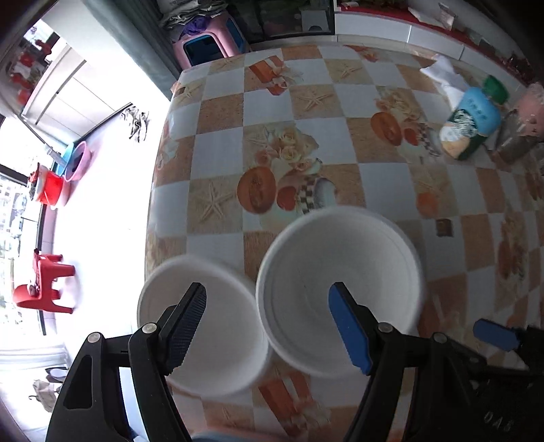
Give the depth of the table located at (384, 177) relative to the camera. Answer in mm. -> 186 mm.
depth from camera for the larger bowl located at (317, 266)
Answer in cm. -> 18.3 cm.
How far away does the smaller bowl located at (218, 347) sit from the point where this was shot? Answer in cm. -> 18.7 cm.
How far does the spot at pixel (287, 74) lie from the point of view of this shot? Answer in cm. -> 23.2 cm.
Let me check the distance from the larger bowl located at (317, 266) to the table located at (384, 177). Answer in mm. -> 114 mm.
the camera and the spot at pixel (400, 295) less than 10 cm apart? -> No.
